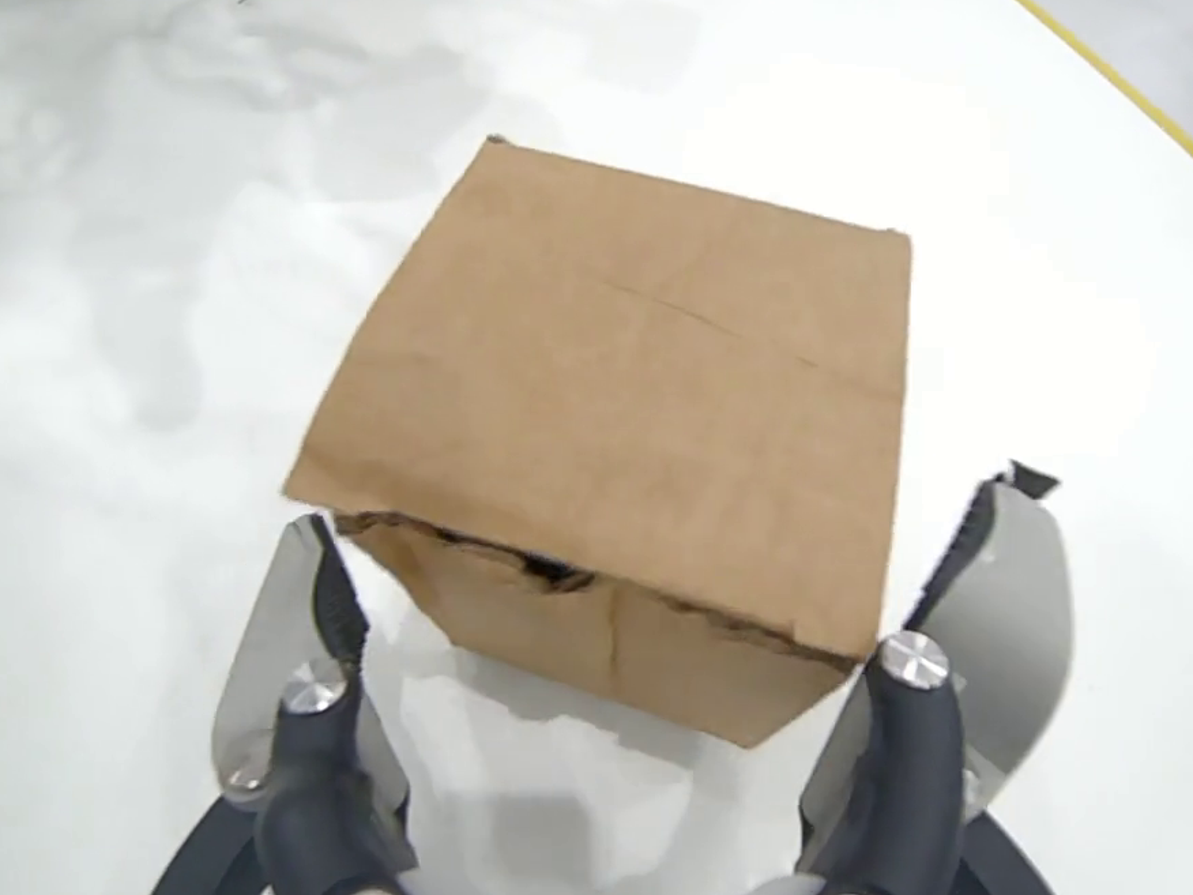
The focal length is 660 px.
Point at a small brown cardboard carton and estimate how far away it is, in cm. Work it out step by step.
Location: (636, 349)
Edge pixels: (358, 332), (890, 513)
Apparent span = √((890 − 358)² + (513 − 332)²) = 562 px
Physical span ≈ 7.7 cm
Depth = focal length × physical span / apparent span = 660 × 7.7 / 562 = 9.0 cm
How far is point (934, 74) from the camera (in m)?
0.275
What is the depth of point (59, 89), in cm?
22.6
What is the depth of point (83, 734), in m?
0.150
